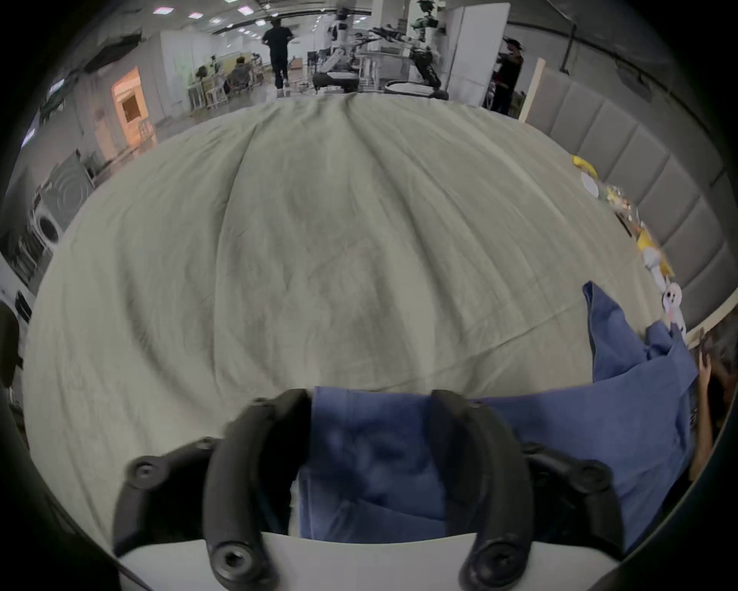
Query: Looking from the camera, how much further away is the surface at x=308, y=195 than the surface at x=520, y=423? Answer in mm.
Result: Around 79 mm.
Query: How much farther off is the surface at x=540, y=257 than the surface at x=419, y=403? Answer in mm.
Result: Around 63 mm.
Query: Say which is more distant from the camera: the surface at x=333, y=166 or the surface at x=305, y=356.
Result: The surface at x=333, y=166.
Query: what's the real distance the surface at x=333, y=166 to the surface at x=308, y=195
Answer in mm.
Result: Around 56 mm.
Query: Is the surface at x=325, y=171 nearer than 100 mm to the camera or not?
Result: No.
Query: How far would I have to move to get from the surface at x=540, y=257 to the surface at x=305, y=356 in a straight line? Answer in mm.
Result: Around 212 mm.
